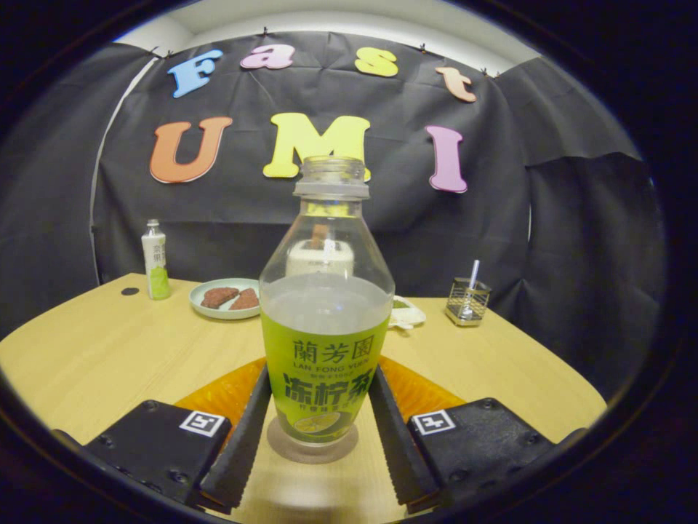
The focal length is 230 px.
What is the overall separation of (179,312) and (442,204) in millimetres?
827

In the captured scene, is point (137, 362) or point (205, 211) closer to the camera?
point (137, 362)

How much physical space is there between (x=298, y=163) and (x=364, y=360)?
68.8 centimetres

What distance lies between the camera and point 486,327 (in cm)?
46.2

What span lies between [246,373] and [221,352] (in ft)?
0.789

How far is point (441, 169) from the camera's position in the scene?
70.8 centimetres

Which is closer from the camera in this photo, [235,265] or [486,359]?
[486,359]

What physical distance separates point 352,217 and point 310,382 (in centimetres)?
7.9

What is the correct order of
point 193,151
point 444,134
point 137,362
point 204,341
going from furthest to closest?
point 444,134 > point 193,151 > point 204,341 > point 137,362

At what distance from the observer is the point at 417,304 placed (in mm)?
594

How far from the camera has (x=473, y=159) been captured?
71.6cm

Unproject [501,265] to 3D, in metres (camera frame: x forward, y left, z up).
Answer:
(0.803, -0.624, -0.011)

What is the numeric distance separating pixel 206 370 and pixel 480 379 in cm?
39.6

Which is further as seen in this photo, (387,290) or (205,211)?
(205,211)

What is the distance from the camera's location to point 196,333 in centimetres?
32.1

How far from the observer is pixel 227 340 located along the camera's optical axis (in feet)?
1.056

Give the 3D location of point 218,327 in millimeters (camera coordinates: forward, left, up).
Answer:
(360, 233, -137)

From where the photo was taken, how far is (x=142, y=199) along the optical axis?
51.1 cm

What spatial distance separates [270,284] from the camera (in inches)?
3.38

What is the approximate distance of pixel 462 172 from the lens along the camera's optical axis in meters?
0.721

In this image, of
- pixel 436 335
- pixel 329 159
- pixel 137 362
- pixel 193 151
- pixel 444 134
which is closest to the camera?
pixel 329 159

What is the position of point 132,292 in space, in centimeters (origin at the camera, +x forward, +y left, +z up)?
(40.7, 55.9, -9.1)

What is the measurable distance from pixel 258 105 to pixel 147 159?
44.2cm
